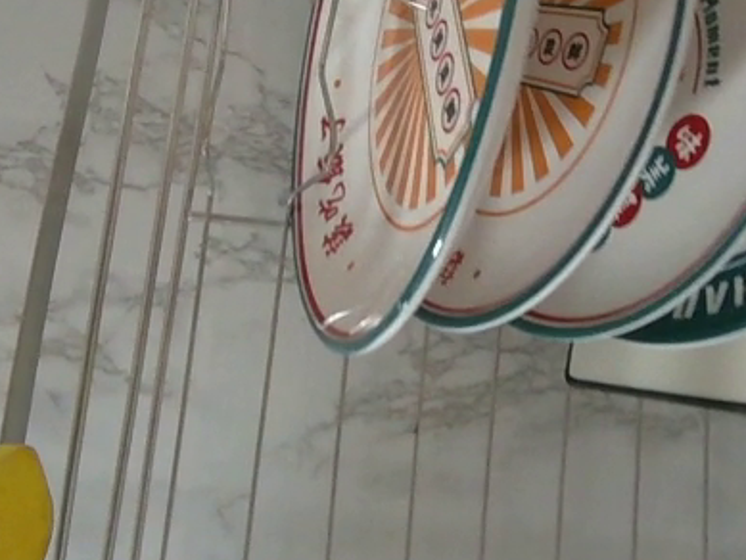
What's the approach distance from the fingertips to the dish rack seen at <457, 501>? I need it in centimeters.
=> Looks like 16.4 centimeters.
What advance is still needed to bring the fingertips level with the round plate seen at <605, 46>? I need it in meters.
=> The round plate seen at <605, 46>: 0.140 meters.
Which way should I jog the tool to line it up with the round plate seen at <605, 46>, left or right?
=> The answer is right.
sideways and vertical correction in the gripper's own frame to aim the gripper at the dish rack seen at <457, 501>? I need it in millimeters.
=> To line the gripper up with the dish rack seen at <457, 501> in its own frame, it should move 15 millimeters right and 176 millimeters down.
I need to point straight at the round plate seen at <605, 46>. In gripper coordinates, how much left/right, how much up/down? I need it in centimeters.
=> The gripper should go 5.1 centimeters right and 2.2 centimeters up.
